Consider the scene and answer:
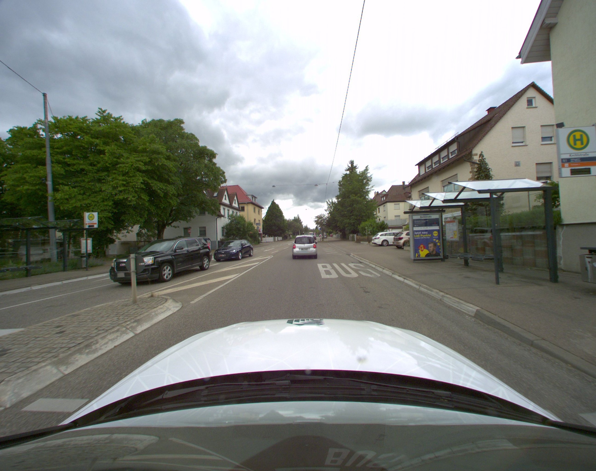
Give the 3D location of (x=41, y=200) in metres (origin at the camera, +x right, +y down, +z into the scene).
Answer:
(-18.32, -2.30, 15.65)

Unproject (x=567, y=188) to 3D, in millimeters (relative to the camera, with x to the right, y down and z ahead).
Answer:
(7710, -1301, 6470)

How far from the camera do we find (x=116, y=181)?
52.8ft

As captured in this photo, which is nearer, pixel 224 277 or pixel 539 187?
pixel 539 187

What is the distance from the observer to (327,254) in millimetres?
17465

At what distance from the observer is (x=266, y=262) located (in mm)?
12734

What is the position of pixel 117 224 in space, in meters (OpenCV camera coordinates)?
(-15.80, -0.79, 19.09)

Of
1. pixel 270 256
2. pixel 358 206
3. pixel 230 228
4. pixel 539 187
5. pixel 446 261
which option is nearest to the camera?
pixel 539 187

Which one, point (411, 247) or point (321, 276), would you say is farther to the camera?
point (411, 247)

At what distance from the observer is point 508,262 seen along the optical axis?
8.50 meters

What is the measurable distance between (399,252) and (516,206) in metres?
9.64

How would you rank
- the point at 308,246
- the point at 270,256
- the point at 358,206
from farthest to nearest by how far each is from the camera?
the point at 358,206, the point at 270,256, the point at 308,246

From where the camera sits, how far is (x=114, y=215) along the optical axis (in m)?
18.9

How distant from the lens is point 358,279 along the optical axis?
7.45 metres

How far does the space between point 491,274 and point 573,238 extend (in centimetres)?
233

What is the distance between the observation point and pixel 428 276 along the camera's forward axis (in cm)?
676

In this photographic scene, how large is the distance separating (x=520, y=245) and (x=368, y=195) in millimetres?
34003

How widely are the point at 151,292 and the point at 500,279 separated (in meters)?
9.77

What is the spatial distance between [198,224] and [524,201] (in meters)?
36.3

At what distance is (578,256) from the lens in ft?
15.2

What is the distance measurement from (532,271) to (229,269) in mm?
11187

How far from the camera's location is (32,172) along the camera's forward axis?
48.7ft

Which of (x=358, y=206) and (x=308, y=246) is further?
(x=358, y=206)
